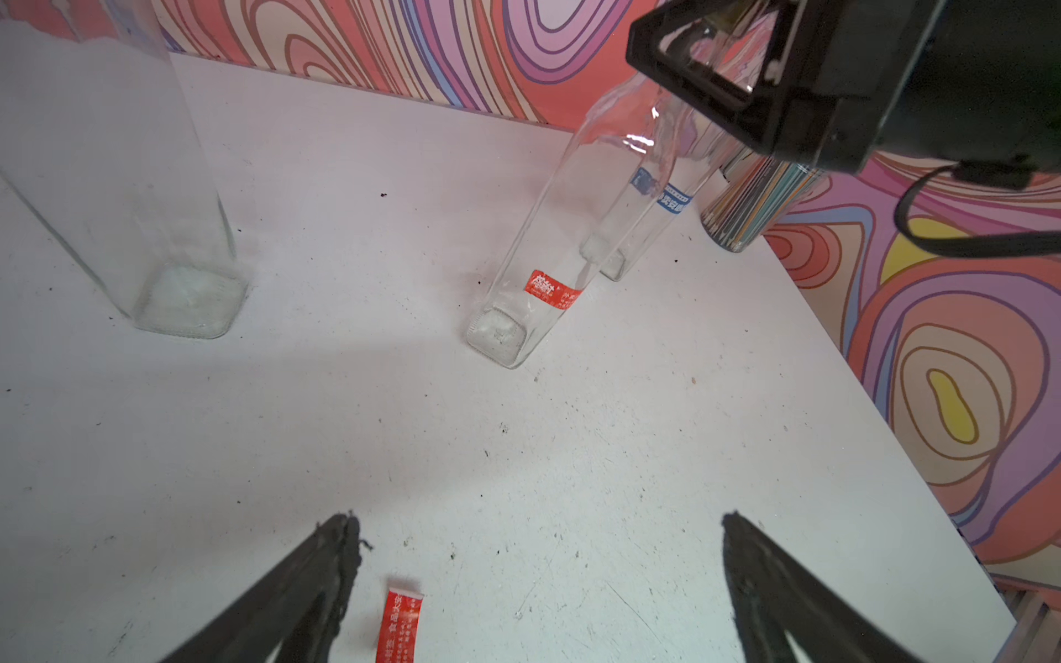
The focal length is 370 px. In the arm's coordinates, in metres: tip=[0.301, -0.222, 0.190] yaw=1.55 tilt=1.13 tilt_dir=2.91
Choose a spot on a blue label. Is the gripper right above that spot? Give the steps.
Blue label: pixel (679, 199)
Spot straight below the gripper: (418, 575)
Error right in the image ≈ 0.166 m
Error up in the image ≈ 0.265 m
Image right, in the arm's axes = (cos(yaw), sin(yaw)) = (cos(1.55), sin(1.55)) = (0.021, 1.000)
Image up, in the arm's axes = (-sin(yaw), cos(yaw)) = (-1.000, 0.021)
Move = error right × image right + error up × image up = 0.166 × (0.021, 1.000) + 0.265 × (-1.000, 0.021) = (-0.262, 0.172) m
New position = tip + move = (0.301, -0.222) + (-0.262, 0.172) = (0.039, -0.050) m
Length of the move = √((-0.262)² + 0.172²) = 0.313 m
Lined up (within 0.02 m)? 0.313 ≥ 0.02, so no
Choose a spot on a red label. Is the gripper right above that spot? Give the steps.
Red label: pixel (547, 288)
Spot straight below the gripper: (418, 575)
Error right in the image ≈ 0.049 m
Error up in the image ≈ 0.160 m
Image right, in the arm's axes = (cos(yaw), sin(yaw)) = (cos(1.55), sin(1.55)) = (0.021, 1.000)
Image up, in the arm's axes = (-sin(yaw), cos(yaw)) = (-1.000, 0.021)
Move = error right × image right + error up × image up = 0.049 × (0.021, 1.000) + 0.160 × (-1.000, 0.021) = (-0.159, 0.052) m
New position = tip + move = (0.301, -0.222) + (-0.159, 0.052) = (0.142, -0.170) m
Length of the move = √((-0.159)² + 0.052²) = 0.167 m
Lined up (within 0.02 m)? 0.167 ≥ 0.02, so no
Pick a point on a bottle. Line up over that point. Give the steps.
Bottle: pixel (613, 171)
Spot straight below the gripper: (418, 575)
Error right in the image ≈ 0.048 m
Error up in the image ≈ 0.168 m
Image right, in the arm's axes = (cos(yaw), sin(yaw)) = (cos(1.55), sin(1.55)) = (0.021, 1.000)
Image up, in the arm's axes = (-sin(yaw), cos(yaw)) = (-1.000, 0.021)
Move = error right × image right + error up × image up = 0.048 × (0.021, 1.000) + 0.168 × (-1.000, 0.021) = (-0.167, 0.052) m
New position = tip + move = (0.301, -0.222) + (-0.167, 0.052) = (0.134, -0.170) m
Length of the move = √((-0.167)² + 0.052²) = 0.175 m
Lined up to begin with (within 0.02 m)? 0.175 ≥ 0.02, so no
